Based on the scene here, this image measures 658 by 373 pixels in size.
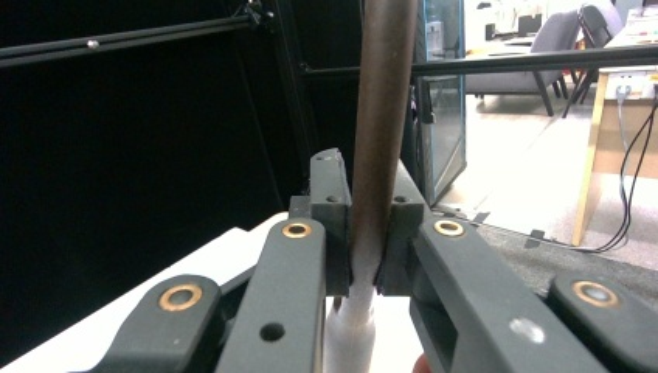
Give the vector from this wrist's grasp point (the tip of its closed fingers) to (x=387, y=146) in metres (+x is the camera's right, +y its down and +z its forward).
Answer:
(0.003, -0.015, -0.042)

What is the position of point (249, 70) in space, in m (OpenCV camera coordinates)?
(-0.298, -0.433, 1.264)

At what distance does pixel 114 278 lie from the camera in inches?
42.62

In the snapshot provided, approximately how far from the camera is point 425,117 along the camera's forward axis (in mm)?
1449

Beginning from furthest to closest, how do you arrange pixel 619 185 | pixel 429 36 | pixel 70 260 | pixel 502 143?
pixel 502 143 > pixel 429 36 > pixel 619 185 > pixel 70 260

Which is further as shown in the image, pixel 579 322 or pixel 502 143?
pixel 502 143

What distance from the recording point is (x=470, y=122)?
307.1 centimetres

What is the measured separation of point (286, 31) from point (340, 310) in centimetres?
131.8

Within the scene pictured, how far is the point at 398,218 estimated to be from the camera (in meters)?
0.082

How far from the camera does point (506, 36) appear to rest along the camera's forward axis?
153.90 inches

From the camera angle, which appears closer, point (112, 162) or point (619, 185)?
point (112, 162)

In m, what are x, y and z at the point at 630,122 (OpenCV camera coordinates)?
(0.972, -0.207, 1.077)

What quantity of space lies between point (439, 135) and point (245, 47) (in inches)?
39.40

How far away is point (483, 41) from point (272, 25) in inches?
142.87

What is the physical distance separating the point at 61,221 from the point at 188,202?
1.194 ft

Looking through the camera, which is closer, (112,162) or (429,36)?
(112,162)

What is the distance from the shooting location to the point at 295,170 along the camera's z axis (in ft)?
4.913

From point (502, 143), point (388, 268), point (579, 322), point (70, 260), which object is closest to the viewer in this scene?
point (579, 322)

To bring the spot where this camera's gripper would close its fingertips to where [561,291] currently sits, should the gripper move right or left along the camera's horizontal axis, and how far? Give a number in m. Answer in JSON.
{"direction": "right", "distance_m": 0.031}

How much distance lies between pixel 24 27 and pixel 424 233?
1.125 metres

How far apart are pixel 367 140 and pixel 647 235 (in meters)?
1.862

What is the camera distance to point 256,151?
135.5cm

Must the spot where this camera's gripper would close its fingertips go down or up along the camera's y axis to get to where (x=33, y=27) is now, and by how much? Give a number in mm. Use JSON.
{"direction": "up", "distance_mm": 395}

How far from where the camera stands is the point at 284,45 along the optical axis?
1.265 meters

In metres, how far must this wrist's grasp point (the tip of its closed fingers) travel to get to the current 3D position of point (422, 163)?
1.497

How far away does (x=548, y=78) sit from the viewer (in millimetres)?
2926

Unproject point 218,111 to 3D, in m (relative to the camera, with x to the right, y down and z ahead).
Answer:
(-0.399, -0.271, 1.215)
